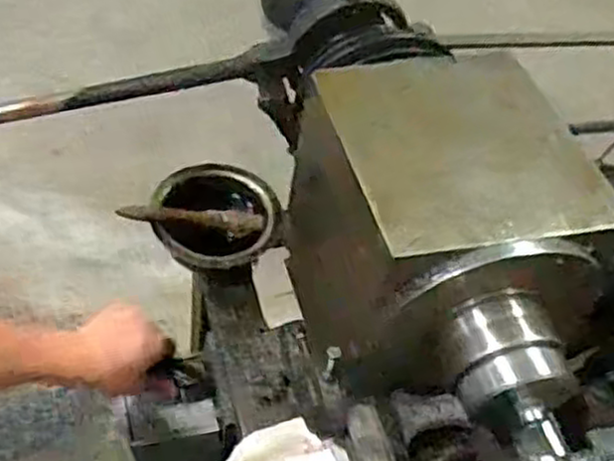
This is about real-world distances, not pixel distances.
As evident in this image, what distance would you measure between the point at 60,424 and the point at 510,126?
3.718 feet

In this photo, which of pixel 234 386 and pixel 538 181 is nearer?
pixel 538 181

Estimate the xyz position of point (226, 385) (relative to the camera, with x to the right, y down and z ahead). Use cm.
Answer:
(-8.0, 15.0, 71.5)

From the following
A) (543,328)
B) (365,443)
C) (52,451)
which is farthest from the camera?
(52,451)

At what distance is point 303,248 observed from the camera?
70.8 centimetres

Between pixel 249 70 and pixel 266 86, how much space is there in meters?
0.026

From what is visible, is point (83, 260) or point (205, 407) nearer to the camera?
point (205, 407)

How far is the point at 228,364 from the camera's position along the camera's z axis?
72.8 centimetres

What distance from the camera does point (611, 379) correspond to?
763 millimetres

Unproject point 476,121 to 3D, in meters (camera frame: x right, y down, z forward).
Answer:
(0.112, -0.074, 0.524)

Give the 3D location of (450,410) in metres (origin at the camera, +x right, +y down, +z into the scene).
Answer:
(0.108, 0.139, 0.599)

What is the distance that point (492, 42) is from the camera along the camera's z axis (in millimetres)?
625

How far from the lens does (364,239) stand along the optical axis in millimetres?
691

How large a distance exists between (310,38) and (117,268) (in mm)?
1199

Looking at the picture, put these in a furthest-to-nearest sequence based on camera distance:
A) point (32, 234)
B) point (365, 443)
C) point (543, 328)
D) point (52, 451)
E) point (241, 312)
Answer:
point (32, 234), point (52, 451), point (241, 312), point (365, 443), point (543, 328)

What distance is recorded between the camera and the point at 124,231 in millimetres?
1708

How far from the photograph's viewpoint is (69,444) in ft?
4.450

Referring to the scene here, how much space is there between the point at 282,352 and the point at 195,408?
10.8cm

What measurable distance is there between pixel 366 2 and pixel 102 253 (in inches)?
48.08

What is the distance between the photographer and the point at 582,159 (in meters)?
0.499

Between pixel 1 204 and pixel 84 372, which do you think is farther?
pixel 1 204

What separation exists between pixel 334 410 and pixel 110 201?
1.261m

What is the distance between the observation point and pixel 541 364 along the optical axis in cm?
45.8
